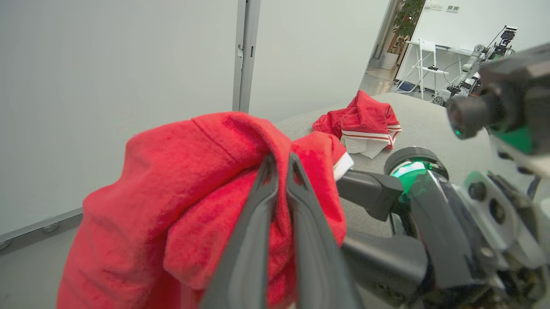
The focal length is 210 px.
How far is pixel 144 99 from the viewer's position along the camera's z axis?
0.535 metres

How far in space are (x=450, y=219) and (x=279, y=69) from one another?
0.821 meters

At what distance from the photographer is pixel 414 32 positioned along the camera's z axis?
128.41 inches

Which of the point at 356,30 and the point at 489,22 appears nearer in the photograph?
the point at 356,30

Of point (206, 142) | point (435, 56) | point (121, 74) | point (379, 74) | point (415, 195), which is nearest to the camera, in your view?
point (206, 142)

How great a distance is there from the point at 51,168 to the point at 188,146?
0.601 m

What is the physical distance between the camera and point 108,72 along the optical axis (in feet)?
1.495

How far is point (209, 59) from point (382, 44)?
4625 millimetres

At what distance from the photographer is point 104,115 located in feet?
1.600

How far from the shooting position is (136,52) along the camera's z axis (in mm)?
476

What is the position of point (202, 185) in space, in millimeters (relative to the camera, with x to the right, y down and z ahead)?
(-30, 16, 86)

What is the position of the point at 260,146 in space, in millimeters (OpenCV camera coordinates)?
(-7, 0, 95)

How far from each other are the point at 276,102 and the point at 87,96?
63.0cm

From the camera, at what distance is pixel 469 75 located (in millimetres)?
2043

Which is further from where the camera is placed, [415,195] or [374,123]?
[374,123]

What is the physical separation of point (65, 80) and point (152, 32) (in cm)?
20.7

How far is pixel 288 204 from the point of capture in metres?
0.078

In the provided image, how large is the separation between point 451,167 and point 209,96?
2.216 feet

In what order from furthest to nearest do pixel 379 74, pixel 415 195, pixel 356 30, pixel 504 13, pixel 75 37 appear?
pixel 379 74 > pixel 504 13 > pixel 356 30 > pixel 75 37 > pixel 415 195

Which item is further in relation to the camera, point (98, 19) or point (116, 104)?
point (116, 104)

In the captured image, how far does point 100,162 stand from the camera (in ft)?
1.725

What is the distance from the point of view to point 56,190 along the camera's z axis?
48.1 centimetres

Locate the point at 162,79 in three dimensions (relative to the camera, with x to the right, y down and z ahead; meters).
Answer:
(-0.298, -0.180, 0.543)
